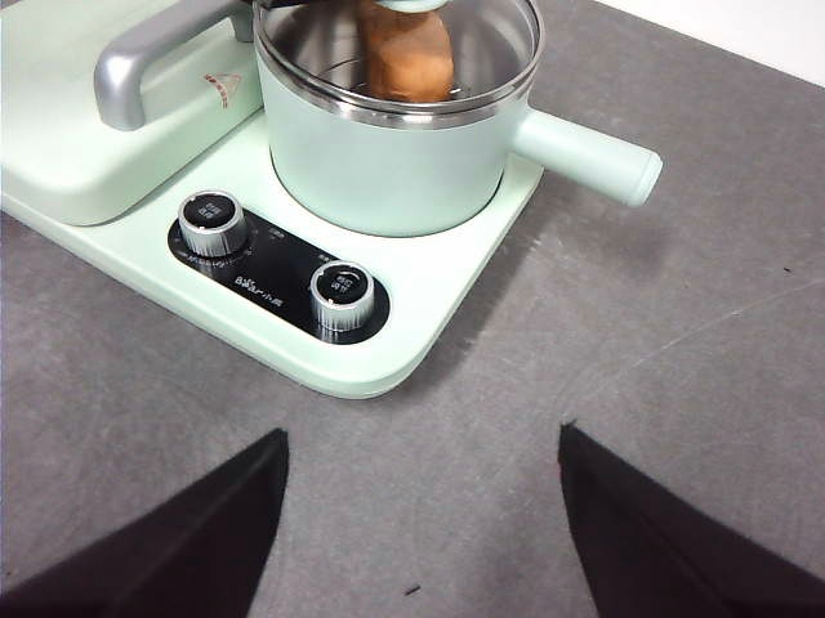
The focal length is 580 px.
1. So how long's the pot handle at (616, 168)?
I'd put the pot handle at (616, 168) at 7.8 centimeters.
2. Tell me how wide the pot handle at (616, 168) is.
I'd say 2.8 centimeters.
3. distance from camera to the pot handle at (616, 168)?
About 31.2 centimeters from the camera.
